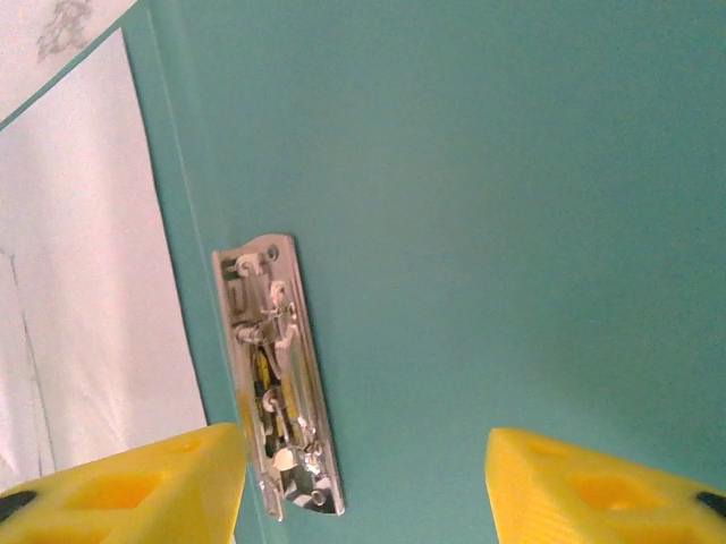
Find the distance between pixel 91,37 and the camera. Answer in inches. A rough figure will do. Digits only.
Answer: 8
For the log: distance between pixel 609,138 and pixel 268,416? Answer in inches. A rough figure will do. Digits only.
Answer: 5
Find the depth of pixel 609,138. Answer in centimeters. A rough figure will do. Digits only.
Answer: 9
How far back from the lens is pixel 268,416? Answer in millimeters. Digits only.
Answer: 162
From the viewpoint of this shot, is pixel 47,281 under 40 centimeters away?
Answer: Yes.
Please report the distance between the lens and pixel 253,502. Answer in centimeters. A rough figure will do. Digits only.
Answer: 19
